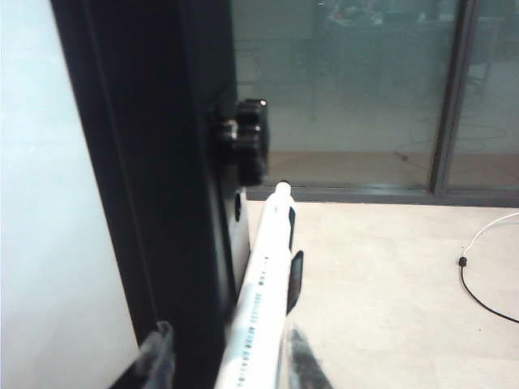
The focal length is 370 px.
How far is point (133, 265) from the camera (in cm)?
10.1
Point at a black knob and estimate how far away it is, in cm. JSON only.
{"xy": [244, 135], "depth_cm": 8.5}
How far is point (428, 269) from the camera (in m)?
1.369
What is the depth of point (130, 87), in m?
0.074
